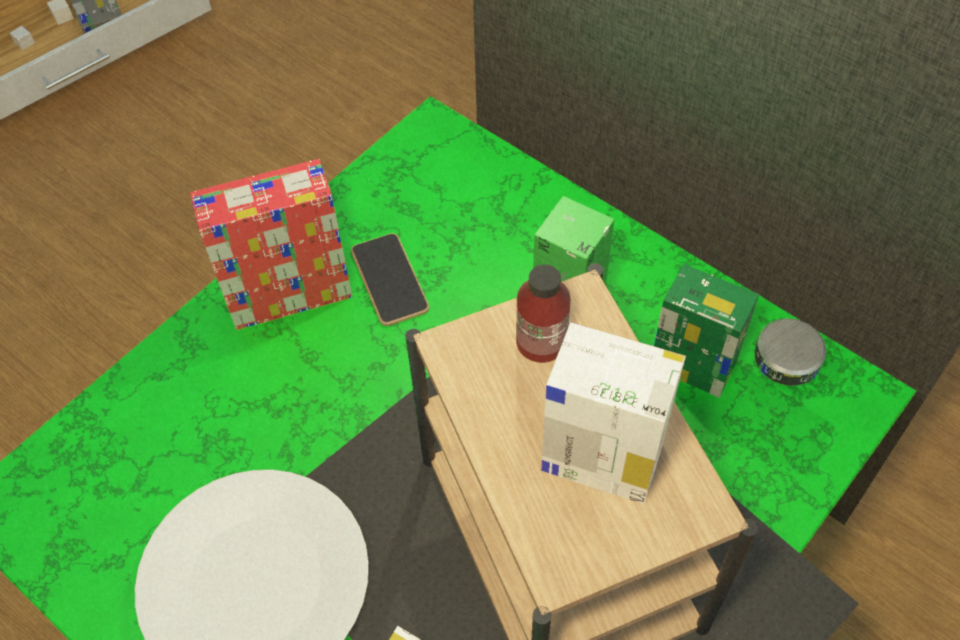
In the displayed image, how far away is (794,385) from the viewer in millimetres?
1403

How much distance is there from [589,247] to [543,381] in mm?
233

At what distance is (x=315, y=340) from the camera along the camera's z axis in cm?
146.1

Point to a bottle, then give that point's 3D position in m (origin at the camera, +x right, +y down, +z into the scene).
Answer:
(542,314), at (0.058, -0.005, 1.033)

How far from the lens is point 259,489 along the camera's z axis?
4.349ft

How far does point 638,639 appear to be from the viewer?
47.98 inches

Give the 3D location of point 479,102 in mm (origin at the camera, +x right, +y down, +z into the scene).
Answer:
(-1, -363, 1846)

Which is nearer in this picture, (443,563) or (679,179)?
(443,563)

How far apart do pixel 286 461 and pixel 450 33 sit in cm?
159.8

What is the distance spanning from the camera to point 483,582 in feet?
4.156

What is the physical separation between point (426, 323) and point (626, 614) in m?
0.520

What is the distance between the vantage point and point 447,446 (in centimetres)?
120.2

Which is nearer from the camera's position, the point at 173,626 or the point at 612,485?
the point at 612,485

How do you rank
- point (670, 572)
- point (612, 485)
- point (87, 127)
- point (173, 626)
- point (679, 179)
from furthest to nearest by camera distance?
point (87, 127)
point (679, 179)
point (173, 626)
point (670, 572)
point (612, 485)

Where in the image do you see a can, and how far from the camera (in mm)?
(789, 352), 1395 mm

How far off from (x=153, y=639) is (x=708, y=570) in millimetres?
609

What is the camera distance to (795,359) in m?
1.390

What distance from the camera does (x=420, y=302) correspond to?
1481mm

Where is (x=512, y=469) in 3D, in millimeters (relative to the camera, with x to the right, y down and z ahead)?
(30, 140, 1036)
